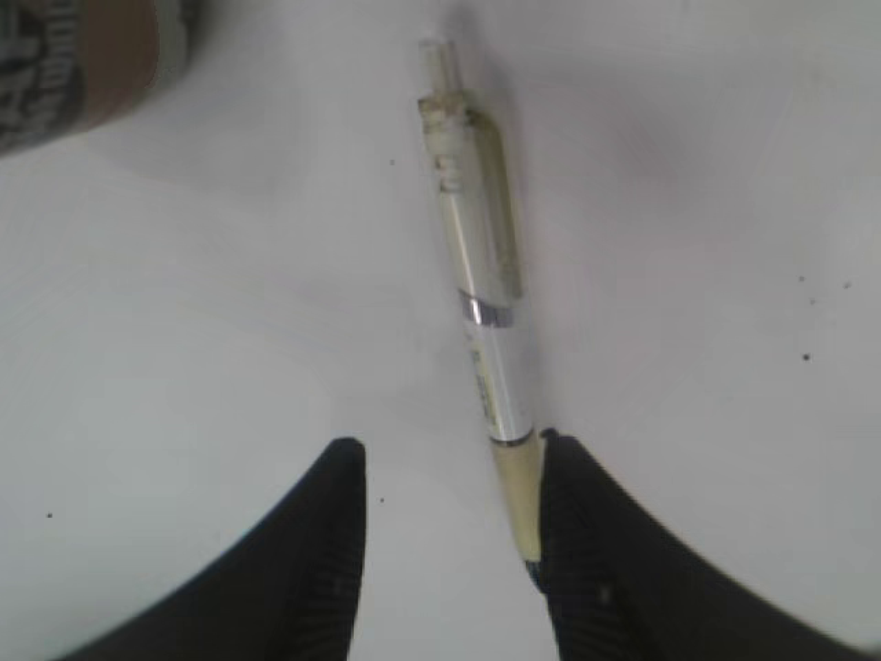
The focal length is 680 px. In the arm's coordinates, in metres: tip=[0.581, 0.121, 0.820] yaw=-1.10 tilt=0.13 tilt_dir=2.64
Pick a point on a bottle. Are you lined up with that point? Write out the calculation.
Bottle: pixel (80, 61)
Going straight down, the gripper lands at: (473, 358)
Offset right in the picture ~ -0.059 m
Offset up in the picture ~ 0.069 m
Picture right, in the arm's axes = (cos(yaw), sin(yaw)) = (cos(-1.10), sin(-1.10)) = (0.454, -0.891)
Picture up, in the arm's axes = (-sin(yaw), cos(yaw)) = (0.891, 0.454)
Move = offset right * picture right + offset up * picture up = -0.059 * (0.454, -0.891) + 0.069 * (0.891, 0.454) = (0.035, 0.084) m
Goal = tip + move = (0.581, 0.121) + (0.035, 0.084) = (0.616, 0.205) m
Length of the move = sqrt(0.035**2 + 0.084**2) = 0.091 m
Lined up (within 0.02 m)? 0.091 >= 0.02, so no
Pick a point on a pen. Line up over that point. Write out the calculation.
Pen: pixel (463, 138)
Going straight down, the gripper lands at: (473, 358)
Offset right in the picture ~ -0.004 m
Offset up in the picture ~ 0.051 m
Picture right, in the arm's axes = (cos(yaw), sin(yaw)) = (cos(-1.10), sin(-1.10)) = (0.454, -0.891)
Picture up, in the arm's axes = (-sin(yaw), cos(yaw)) = (0.891, 0.454)
Move = offset right * picture right + offset up * picture up = -0.004 * (0.454, -0.891) + 0.051 * (0.891, 0.454) = (0.044, 0.027) m
Goal = tip + move = (0.581, 0.121) + (0.044, 0.027) = (0.625, 0.148) m
Length of the move = sqrt(0.044**2 + 0.027**2) = 0.052 m
Lined up before moving (within 0.02 m)? 0.052 >= 0.02, so no
